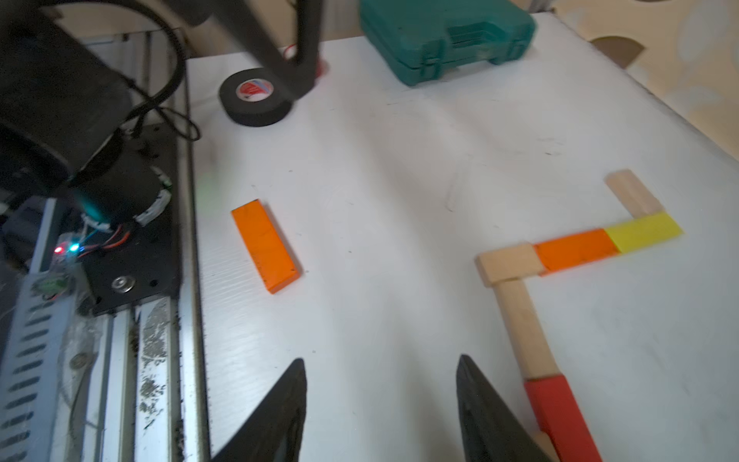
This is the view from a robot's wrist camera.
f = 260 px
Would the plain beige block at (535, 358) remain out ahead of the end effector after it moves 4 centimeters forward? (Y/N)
Y.

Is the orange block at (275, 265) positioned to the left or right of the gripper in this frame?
left

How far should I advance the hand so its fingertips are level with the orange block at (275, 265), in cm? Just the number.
13.6

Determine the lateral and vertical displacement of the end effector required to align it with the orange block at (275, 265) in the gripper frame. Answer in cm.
left: 9.2, down: 4.9

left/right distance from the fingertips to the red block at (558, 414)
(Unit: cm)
right: 14.0

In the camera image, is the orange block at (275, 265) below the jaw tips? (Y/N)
N.

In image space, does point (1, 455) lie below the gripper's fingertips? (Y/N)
Y.

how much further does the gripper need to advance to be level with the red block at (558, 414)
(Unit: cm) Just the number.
5.6

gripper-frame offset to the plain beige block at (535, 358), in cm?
right: 13.3, down: 10.0, forward: 8.6

